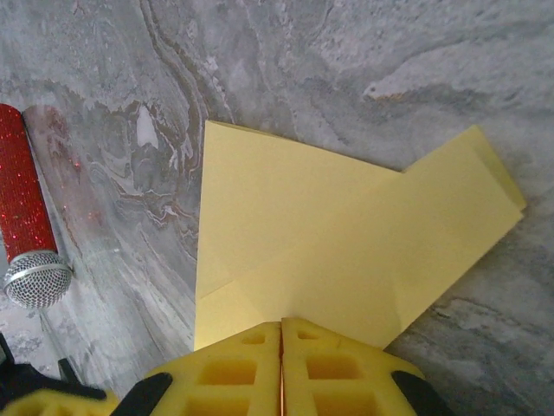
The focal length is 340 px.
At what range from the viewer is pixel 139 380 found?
219 millimetres

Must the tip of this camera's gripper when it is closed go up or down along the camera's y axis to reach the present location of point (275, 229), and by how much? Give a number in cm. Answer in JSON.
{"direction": "up", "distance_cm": 3.0}

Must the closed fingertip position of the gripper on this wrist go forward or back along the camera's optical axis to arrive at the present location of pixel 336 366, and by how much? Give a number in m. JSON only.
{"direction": "back", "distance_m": 0.021}

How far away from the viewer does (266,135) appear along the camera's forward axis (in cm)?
8.9

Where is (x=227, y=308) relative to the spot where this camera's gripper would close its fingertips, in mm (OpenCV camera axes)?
(-18, -2, 21)

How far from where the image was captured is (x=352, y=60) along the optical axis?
68mm

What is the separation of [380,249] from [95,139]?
0.627 feet

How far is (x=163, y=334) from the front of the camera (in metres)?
0.173

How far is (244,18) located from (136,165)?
0.318ft

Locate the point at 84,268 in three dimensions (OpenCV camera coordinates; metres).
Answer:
(-0.163, 0.050, 0.282)

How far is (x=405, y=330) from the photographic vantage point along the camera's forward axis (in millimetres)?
70

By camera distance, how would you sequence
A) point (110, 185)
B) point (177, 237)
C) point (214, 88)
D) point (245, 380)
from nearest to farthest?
point (245, 380), point (214, 88), point (177, 237), point (110, 185)

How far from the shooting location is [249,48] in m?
0.090

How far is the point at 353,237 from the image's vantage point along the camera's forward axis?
7.4 centimetres

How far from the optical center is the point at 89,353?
33.2cm

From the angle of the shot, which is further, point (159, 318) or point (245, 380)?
point (159, 318)

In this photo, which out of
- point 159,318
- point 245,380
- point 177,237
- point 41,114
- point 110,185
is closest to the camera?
point 245,380

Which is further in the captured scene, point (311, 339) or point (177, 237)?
point (177, 237)

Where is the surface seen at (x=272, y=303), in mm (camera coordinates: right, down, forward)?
(-2, 27, 96)

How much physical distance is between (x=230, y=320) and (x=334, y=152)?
69 mm

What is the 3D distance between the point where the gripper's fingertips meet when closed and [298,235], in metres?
0.030

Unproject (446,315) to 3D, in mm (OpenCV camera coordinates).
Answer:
(32, 20, 63)

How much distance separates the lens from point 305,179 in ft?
0.266

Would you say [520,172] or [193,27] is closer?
[520,172]

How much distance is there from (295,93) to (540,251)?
0.189 feet

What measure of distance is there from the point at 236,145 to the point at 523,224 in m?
0.071
